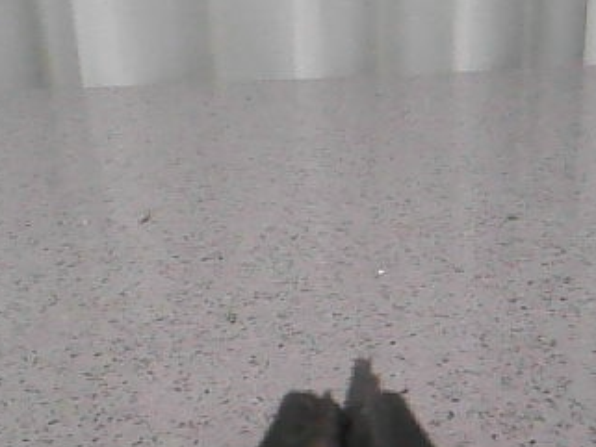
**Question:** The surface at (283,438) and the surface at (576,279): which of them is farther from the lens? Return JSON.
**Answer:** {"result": "surface at (576,279)"}

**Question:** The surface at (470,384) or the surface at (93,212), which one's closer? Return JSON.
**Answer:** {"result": "surface at (470,384)"}

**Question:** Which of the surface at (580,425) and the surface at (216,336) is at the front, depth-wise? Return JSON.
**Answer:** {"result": "surface at (580,425)"}

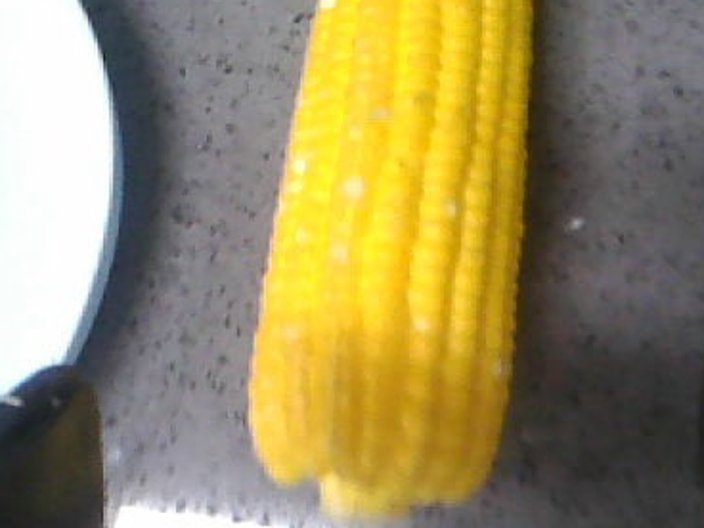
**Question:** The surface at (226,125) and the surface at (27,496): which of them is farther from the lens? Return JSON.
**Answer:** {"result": "surface at (226,125)"}

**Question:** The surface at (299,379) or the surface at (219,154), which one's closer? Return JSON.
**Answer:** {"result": "surface at (299,379)"}

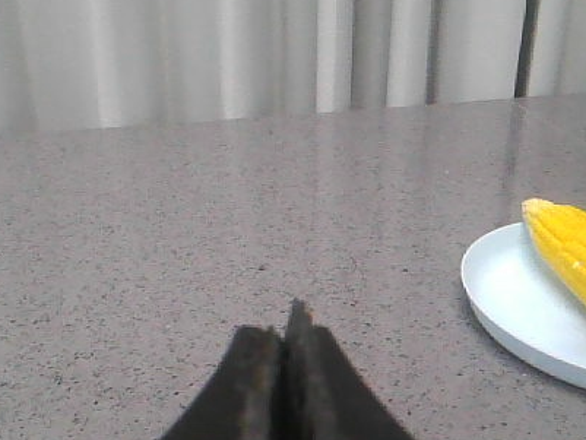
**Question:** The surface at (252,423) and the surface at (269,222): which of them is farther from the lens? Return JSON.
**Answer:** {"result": "surface at (269,222)"}

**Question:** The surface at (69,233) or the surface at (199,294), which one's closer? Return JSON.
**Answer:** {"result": "surface at (199,294)"}

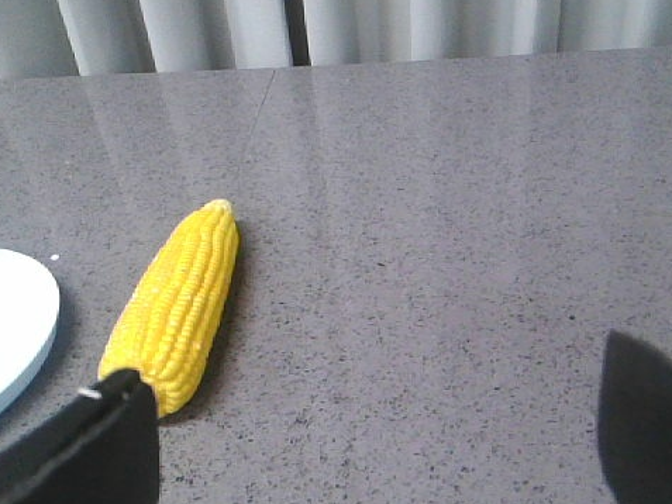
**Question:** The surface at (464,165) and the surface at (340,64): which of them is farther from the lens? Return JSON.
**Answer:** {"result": "surface at (340,64)"}

